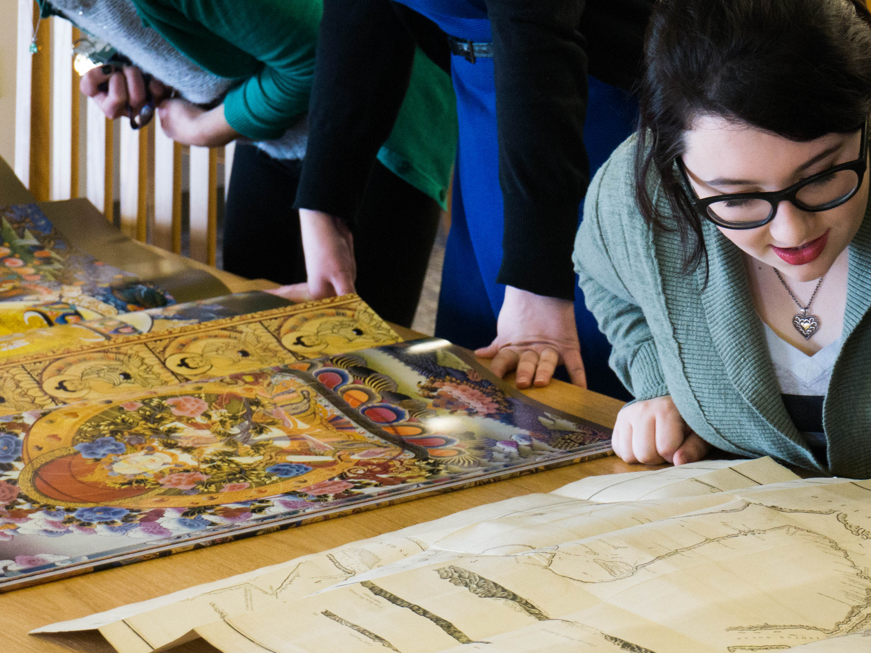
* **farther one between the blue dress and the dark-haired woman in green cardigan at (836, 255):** blue dress
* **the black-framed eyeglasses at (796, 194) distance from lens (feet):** 4.6
